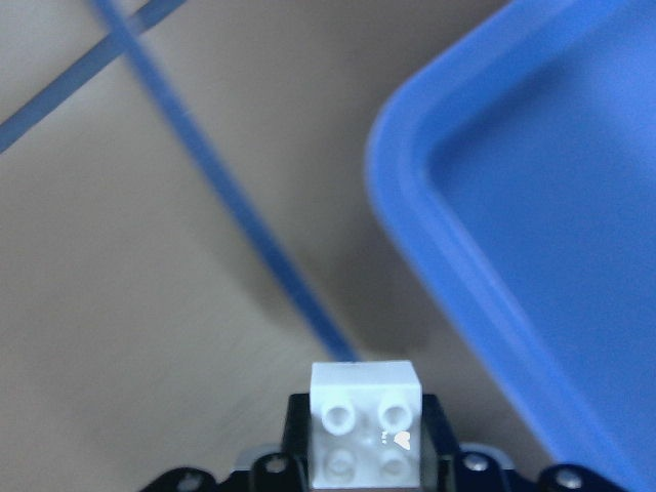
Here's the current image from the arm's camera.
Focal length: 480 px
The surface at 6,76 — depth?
Approximately 222 mm.
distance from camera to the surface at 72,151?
Roughly 222 mm from the viewpoint.
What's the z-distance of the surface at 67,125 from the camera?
It's about 221 mm away.
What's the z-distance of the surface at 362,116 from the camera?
It's about 213 mm away.
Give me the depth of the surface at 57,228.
Estimated at 224 mm.
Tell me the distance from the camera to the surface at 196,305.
Roughly 221 mm from the viewpoint.
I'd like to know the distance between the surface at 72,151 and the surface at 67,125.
Looks like 12 mm.
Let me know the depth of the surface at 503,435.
216 mm.
